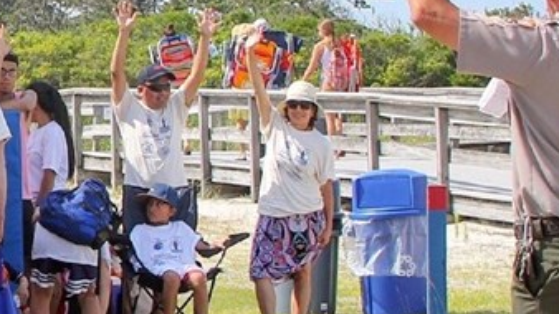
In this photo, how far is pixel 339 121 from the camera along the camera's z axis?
1949cm

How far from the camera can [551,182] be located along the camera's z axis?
4.68m

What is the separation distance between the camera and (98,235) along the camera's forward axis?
29.4 feet

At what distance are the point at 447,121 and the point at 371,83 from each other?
16.2 meters

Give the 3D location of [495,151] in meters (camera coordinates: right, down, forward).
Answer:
(2.51, -0.07, 19.46)

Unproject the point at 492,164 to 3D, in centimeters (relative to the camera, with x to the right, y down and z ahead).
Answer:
(214, 7, 1681)

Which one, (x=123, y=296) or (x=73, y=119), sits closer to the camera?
(x=123, y=296)

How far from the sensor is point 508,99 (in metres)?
4.84

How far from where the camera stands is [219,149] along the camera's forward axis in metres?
21.8

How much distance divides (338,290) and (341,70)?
829 centimetres

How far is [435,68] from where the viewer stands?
1262 inches

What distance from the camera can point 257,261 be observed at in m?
10.1

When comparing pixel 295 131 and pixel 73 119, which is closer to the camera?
pixel 295 131

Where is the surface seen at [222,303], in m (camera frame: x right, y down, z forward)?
(-0.43, 1.11, 12.50)

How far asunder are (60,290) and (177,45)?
28.7ft

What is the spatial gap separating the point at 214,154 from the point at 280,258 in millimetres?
10809

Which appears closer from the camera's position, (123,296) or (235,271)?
(123,296)

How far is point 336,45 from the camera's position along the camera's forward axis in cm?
2134

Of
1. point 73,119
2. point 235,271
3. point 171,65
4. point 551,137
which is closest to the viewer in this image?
point 551,137

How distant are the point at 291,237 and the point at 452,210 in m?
6.57

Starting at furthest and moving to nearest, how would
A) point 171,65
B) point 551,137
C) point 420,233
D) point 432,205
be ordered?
point 171,65 → point 420,233 → point 432,205 → point 551,137

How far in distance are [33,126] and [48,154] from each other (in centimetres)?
27

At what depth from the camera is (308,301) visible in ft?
34.8
